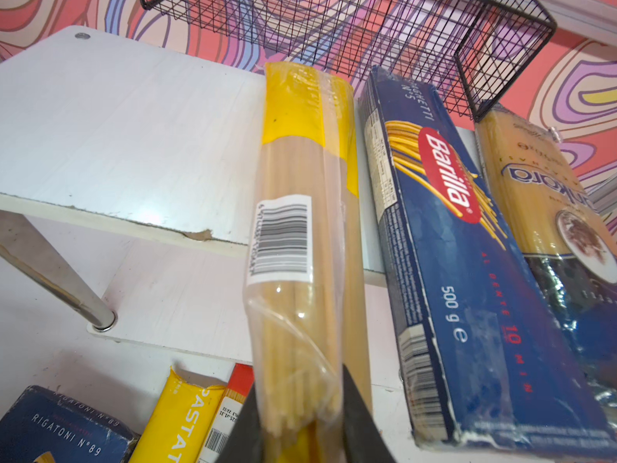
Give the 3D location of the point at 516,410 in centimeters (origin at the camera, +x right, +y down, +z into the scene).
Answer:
(7.9, 6.3, 10.2)

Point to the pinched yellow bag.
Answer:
(304, 180)

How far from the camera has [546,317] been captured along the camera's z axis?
12.8cm

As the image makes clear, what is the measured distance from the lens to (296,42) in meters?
0.419

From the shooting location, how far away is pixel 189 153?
0.185 meters

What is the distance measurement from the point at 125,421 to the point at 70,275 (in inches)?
8.81

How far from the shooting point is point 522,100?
44.2 cm

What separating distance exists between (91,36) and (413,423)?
38.1 cm

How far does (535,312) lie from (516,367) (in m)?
0.031

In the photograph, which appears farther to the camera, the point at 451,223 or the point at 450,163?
the point at 450,163

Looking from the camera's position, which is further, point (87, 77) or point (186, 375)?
point (186, 375)

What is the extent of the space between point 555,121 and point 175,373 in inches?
28.72

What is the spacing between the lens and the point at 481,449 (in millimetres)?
97

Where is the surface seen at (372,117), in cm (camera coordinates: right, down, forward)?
(5.3, -9.0, 22.1)

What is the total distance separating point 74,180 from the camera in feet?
0.497

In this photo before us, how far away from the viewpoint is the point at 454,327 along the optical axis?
4.55 inches

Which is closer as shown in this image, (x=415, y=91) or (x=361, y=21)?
(x=415, y=91)

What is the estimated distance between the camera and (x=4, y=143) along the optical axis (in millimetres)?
155
